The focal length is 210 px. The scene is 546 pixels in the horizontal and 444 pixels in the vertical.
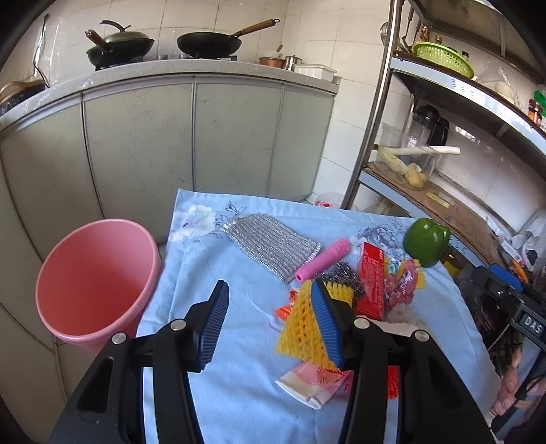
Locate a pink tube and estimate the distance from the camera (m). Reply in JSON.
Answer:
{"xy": [322, 260], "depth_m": 0.284}

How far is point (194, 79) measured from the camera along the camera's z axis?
0.547m

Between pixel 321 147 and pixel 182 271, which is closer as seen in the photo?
pixel 182 271

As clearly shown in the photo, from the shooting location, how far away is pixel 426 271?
314 millimetres

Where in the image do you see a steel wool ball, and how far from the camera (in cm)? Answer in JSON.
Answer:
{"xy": [341, 273], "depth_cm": 25.5}

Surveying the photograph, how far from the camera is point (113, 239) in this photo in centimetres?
29.8

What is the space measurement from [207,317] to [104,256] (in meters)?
0.362

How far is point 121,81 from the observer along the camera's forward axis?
396 mm

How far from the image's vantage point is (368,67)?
72.9cm

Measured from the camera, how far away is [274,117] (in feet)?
2.764

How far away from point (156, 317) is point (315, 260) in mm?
215

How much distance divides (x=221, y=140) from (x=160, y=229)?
457 mm

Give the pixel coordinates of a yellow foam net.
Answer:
(300,331)

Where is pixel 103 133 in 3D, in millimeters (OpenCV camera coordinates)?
(-540, -317, 459)

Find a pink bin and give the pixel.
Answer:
(92,283)

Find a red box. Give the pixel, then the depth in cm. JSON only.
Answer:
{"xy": [372, 283], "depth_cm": 25.3}

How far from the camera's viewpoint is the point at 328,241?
341mm

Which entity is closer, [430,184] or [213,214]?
[213,214]

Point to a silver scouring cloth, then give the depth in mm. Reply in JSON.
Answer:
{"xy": [273, 244], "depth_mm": 308}

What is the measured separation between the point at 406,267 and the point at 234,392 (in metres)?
0.245

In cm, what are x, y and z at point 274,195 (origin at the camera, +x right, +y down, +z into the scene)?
(1.7, -20.2, 116.2)

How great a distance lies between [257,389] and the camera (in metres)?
0.159
